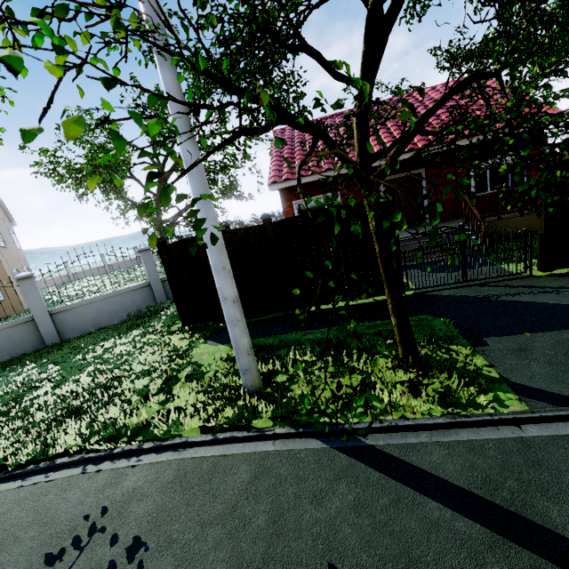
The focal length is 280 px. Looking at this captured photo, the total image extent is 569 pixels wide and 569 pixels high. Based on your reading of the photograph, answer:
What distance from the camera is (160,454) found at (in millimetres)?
3869

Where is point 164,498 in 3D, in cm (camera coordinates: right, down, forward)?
(-134, 239, 318)

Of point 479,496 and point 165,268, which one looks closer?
point 479,496

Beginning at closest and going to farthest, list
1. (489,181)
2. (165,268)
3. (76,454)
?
(76,454), (165,268), (489,181)

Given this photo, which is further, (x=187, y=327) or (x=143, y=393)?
(x=187, y=327)

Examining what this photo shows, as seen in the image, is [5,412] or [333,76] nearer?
[333,76]

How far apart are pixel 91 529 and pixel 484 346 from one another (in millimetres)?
5652

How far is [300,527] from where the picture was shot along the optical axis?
2590 mm

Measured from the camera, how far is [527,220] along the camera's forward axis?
31.0 feet

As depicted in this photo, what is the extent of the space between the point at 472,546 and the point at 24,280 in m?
12.1

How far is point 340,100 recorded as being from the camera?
5000 millimetres

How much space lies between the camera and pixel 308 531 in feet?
8.36

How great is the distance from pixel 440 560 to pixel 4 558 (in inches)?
164

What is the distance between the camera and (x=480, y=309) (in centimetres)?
561

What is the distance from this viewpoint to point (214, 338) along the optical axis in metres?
7.30

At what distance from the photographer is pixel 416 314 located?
6.01 meters

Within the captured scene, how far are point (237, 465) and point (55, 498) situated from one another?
232 cm

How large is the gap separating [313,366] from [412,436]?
1.99 meters

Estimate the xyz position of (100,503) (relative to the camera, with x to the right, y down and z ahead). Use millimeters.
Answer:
(-2126, 2538, 3295)

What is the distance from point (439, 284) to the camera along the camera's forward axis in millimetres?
7059

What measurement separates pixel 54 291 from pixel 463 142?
30.6m

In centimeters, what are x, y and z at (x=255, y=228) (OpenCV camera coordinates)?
(-73, -143, 721)

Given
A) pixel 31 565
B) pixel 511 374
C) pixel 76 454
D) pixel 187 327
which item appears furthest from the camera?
pixel 187 327
